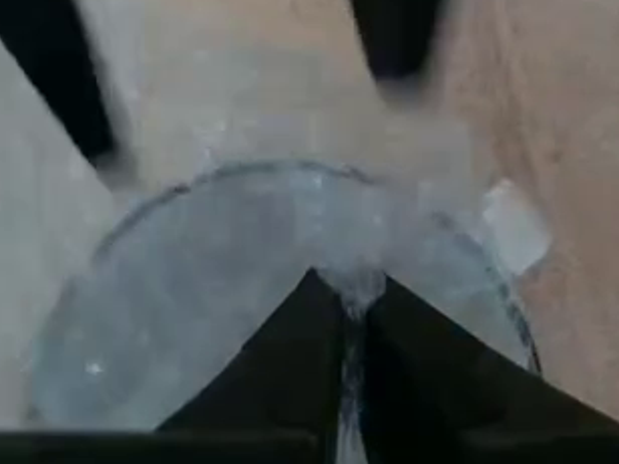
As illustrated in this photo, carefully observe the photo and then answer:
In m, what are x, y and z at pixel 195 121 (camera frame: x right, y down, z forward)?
(-0.038, -0.037, 0.216)

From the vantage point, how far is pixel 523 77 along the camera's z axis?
0.225m

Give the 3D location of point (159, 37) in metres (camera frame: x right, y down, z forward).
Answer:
(-0.053, -0.069, 0.224)

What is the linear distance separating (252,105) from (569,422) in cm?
17.5

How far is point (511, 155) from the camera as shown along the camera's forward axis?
216mm

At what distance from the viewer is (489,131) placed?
8.59 inches

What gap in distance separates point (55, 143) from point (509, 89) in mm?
155

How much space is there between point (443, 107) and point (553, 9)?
6.0 centimetres

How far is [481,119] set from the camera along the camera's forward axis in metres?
0.219

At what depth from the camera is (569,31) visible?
23.2 cm

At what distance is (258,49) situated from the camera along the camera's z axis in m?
0.224

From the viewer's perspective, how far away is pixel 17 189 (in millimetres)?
209

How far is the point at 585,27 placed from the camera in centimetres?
23.4

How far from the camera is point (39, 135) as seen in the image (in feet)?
0.703

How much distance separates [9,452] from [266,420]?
1.15 inches

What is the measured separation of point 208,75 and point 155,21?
29mm

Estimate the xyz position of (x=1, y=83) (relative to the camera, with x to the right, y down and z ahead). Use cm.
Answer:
(-10.7, -5.1, 21.9)
